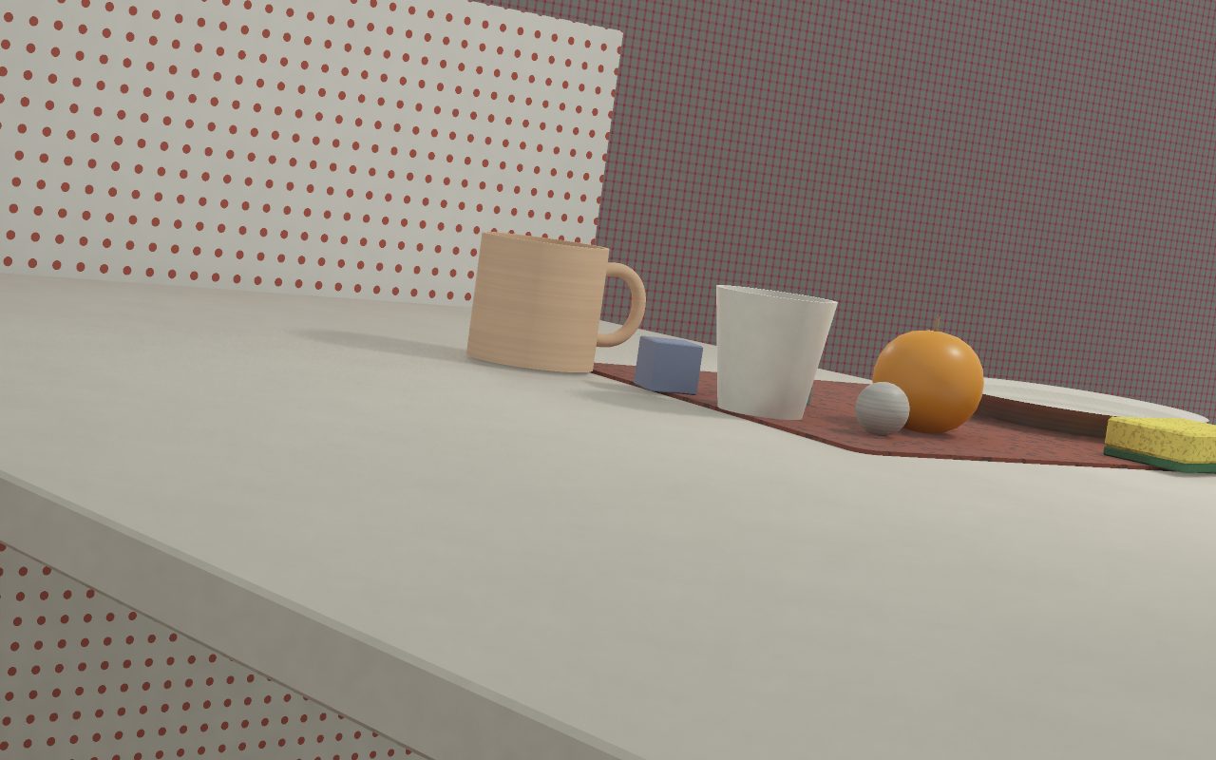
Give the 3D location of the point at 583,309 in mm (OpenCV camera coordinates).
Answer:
(-17, -49, 1435)

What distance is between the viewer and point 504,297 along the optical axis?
4.674 feet

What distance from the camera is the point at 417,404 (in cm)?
116.8

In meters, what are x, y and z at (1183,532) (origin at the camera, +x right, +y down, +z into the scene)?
(0.299, 0.079, 1.075)

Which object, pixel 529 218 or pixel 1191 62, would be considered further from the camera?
pixel 1191 62

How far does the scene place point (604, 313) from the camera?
17.941 ft

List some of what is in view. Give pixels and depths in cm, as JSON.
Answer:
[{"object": "cup", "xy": [769, 350], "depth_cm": 130.8}, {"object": "mug", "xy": [545, 302], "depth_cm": 142.0}]

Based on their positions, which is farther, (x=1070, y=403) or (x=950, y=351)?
(x=1070, y=403)

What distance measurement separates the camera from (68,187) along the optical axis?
5.421ft

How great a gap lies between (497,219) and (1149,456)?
2.548 feet

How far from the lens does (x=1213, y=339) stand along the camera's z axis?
21.950ft

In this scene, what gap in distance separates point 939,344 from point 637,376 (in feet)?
0.685

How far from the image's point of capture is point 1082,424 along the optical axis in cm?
146.9

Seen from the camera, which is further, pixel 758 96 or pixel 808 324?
pixel 758 96

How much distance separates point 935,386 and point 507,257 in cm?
30.9

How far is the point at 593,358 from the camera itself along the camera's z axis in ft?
4.792

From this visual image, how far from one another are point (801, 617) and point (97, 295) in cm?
95.0

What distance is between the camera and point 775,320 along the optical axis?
1.303m
